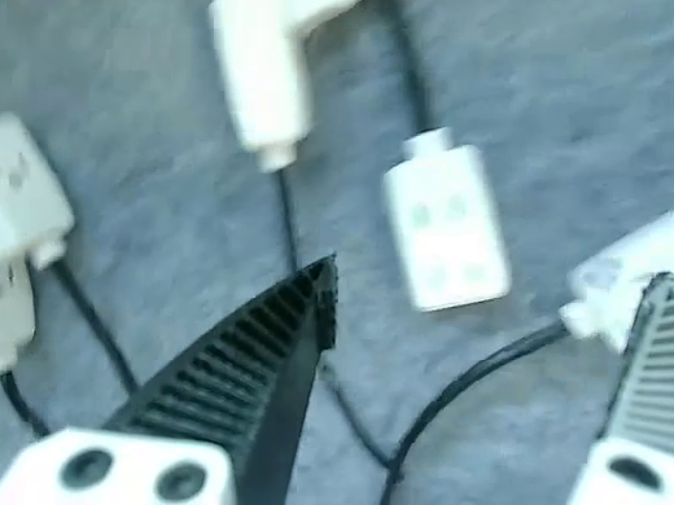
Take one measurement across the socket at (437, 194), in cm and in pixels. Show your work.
True size ≈ 6.1 cm
Endpoints: (422, 133), (465, 304)
Size in pixels = sqrt((465 - 422)^2 + (304 - 133)^2) = 176 px
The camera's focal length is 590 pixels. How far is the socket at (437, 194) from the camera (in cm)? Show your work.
Distance from the camera = focal length * true size / size in pixels = 590 * 6.1 / 176 = 20.4 cm
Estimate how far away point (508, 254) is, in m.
0.206
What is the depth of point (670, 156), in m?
0.190
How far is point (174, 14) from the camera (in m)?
0.235
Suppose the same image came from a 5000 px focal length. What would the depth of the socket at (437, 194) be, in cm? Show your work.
Distance from the camera = focal length * true size / size in pixels = 5000 * 6.1 / 176 = 173.3 cm
